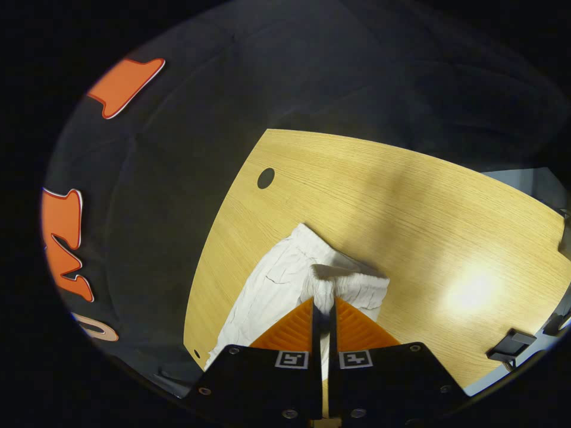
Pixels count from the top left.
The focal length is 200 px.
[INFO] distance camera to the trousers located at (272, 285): 317 millimetres
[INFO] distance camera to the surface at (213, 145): 399 millimetres
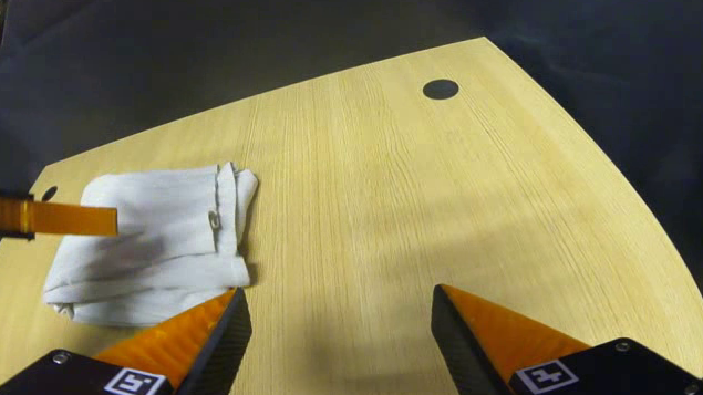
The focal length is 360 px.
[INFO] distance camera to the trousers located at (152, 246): 369 millimetres
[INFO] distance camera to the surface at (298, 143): 502 millimetres
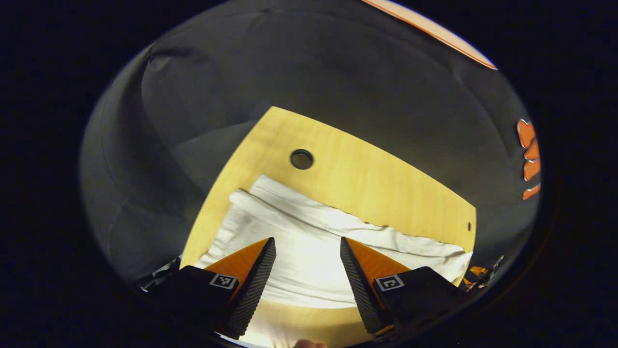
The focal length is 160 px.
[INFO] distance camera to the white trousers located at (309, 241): 265 millimetres
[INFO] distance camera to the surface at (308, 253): 254 millimetres
